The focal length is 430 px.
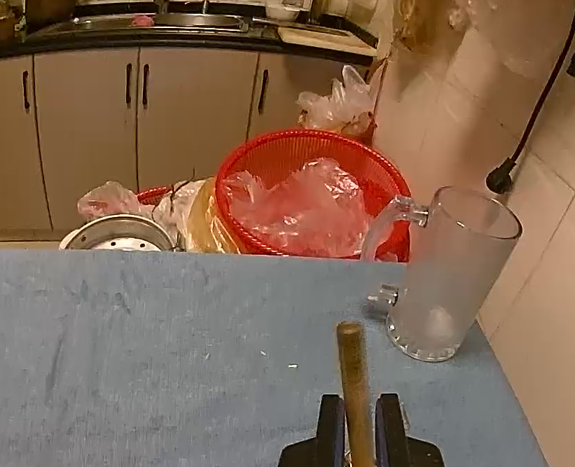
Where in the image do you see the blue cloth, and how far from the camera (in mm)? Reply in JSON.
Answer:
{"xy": [75, 377], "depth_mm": 308}

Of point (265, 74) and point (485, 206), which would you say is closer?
point (485, 206)

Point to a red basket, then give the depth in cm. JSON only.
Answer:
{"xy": [314, 194], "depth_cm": 66.3}

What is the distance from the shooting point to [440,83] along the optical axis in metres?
0.79

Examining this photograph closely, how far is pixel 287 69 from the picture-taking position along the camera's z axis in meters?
1.23

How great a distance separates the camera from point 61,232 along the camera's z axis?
150.2 cm

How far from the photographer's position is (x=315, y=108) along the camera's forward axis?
44.46 inches

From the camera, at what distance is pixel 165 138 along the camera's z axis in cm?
134.0

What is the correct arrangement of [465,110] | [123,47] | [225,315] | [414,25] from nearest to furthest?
[225,315] → [465,110] → [414,25] → [123,47]

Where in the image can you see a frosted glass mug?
(447, 279)

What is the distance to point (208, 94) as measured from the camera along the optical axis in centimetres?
126.6

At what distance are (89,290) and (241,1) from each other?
60.99 inches

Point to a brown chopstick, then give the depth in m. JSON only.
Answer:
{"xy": [357, 419], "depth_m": 0.105}

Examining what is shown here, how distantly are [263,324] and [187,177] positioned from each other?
1.12 m

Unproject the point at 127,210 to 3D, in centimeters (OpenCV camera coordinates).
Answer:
(-31.1, -5.2, 79.7)

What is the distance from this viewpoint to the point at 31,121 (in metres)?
1.23

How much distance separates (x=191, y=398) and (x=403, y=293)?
0.21m

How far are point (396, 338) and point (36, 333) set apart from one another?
34.0 cm

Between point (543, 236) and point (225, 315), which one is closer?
point (225, 315)

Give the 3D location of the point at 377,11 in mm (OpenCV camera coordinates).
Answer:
(252, -712, 1213)

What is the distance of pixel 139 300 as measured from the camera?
38.8cm
